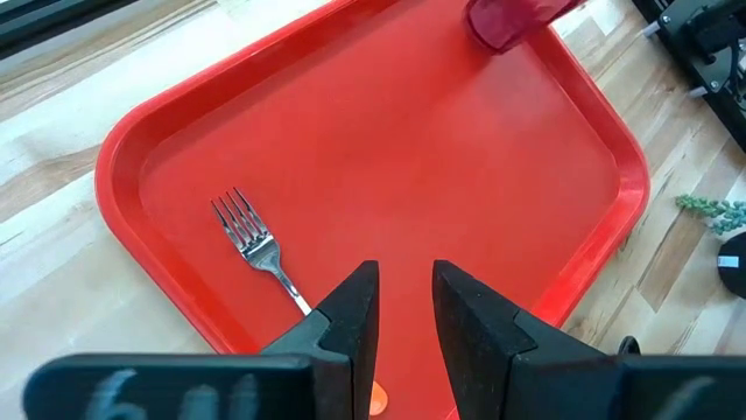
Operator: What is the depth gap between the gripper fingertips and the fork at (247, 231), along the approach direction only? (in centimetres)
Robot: The gripper's remaining advance to be level with the fork at (247, 231) is 16.5 cm.
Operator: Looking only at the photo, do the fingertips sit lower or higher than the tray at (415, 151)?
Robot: The fingertips are lower in the photo.
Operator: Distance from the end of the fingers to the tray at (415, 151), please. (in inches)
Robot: From the fingertips, the distance to the tray at (415, 151) comes to 9.9 in.
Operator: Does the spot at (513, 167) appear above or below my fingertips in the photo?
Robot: The spot at (513, 167) appears above the fingertips in the photo.
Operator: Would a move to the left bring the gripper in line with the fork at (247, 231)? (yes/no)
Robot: Yes
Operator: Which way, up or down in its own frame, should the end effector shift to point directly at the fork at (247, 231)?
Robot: For pointing at the fork at (247, 231), the required vertical shift in the gripper's frame is down.
